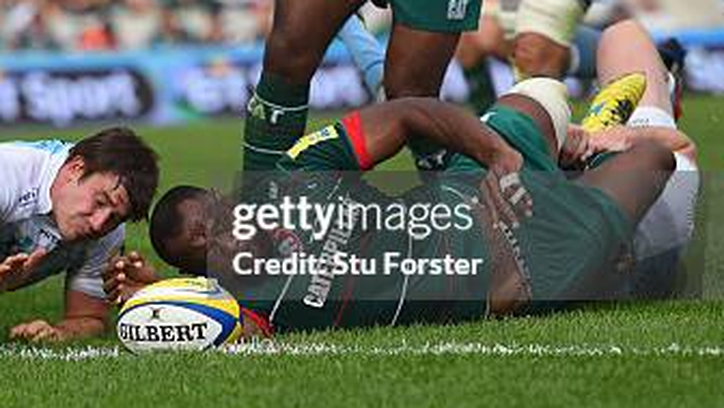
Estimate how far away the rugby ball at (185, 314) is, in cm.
1331.2
